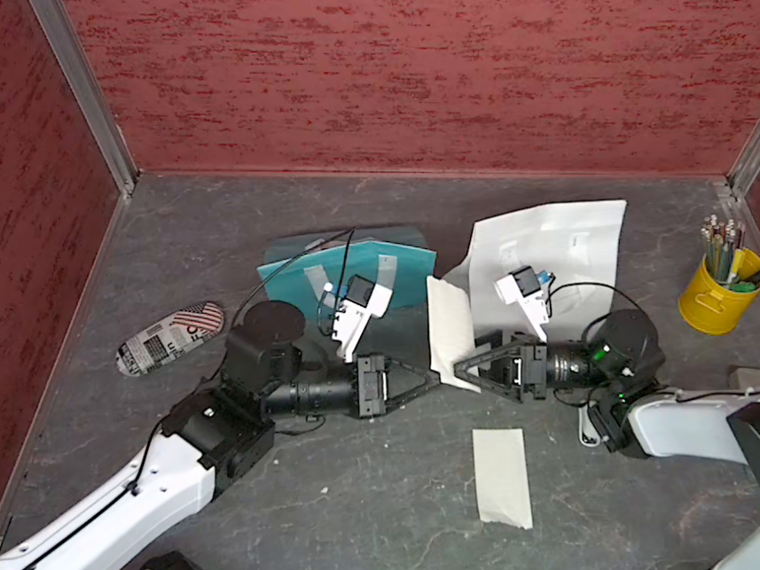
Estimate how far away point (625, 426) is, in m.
0.695
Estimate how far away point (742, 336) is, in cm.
102.6
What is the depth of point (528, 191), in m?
1.227
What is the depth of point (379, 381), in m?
0.658
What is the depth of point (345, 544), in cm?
81.9
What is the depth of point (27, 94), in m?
0.954
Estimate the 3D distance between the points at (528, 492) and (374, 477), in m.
0.209
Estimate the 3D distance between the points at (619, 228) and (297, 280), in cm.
45.0
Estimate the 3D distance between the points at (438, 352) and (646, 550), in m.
0.395
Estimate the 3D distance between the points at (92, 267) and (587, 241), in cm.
85.6
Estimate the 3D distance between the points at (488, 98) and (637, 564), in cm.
74.1
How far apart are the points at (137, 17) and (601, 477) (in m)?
0.972
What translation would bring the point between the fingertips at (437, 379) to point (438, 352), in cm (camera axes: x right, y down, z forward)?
0.2, -2.6, 2.4
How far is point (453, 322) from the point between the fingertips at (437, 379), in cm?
9.5
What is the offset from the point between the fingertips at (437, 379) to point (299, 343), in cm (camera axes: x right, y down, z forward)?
-13.4, -5.6, -9.8
